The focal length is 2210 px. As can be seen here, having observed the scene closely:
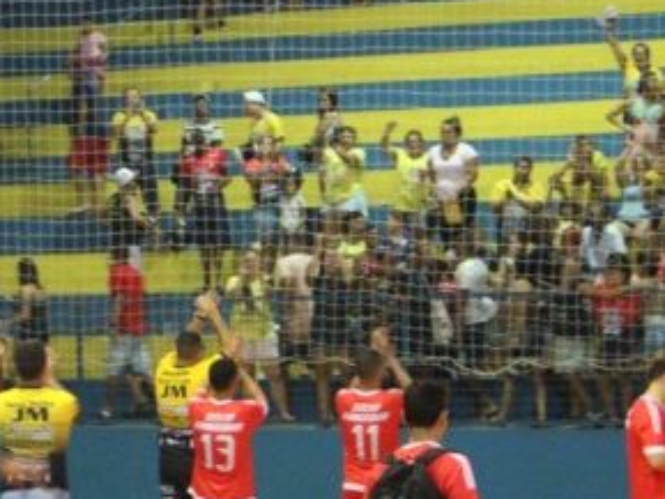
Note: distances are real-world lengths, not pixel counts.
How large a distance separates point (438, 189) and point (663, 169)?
8.27ft

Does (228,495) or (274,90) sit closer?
(228,495)

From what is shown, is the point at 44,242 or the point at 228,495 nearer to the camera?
the point at 228,495

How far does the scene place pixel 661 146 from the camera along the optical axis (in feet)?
82.1

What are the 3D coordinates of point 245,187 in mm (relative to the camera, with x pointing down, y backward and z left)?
(-759, -26933, 1068)

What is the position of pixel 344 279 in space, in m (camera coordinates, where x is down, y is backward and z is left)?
(0.33, -24.24, -0.13)

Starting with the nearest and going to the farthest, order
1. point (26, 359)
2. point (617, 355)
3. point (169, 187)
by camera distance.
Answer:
point (26, 359) → point (617, 355) → point (169, 187)

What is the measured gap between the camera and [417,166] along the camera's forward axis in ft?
85.1

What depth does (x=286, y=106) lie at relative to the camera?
29.6 metres

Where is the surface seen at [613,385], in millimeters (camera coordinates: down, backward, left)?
(1449, -23604, -2995)

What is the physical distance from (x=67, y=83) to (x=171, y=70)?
152 centimetres

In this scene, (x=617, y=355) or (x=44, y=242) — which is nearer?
(x=617, y=355)

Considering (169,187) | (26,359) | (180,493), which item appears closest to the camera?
(26,359)

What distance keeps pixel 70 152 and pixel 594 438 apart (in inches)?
349

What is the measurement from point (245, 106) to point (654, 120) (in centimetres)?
599

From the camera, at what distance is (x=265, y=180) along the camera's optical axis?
25863mm

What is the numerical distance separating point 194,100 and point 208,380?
13245 mm

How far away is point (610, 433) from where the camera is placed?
23.3 meters

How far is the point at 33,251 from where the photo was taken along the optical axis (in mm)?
28781

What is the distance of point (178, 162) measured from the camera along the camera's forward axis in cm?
2726

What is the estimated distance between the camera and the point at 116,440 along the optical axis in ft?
83.9

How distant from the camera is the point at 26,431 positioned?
48.2 feet

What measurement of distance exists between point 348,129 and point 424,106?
255 centimetres
